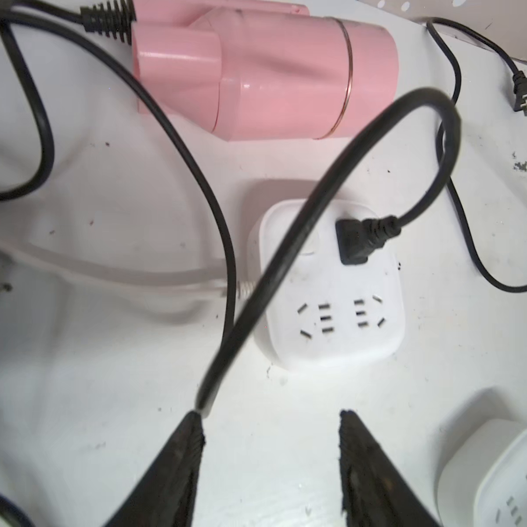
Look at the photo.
To get the pink blow dryer over to the small black plug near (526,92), would it have to go right or left in the image?
right

Is the white power strip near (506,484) close enough for the gripper's fingertips, given they can travel 10cm at most?
nope

In the camera image, is the small black plug up or down from the white power strip?
up

